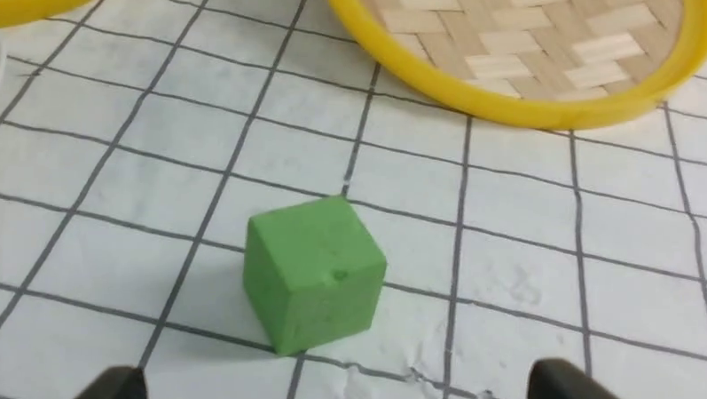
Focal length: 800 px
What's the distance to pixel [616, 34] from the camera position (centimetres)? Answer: roughly 43.5cm
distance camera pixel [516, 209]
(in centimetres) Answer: roughly 33.8cm
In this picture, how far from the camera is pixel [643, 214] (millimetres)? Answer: roughly 348mm
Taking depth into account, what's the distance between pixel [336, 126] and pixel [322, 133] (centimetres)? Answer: roughly 0.9cm
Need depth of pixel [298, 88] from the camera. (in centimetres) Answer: roughly 37.9cm
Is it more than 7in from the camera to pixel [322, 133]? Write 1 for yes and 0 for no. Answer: 1
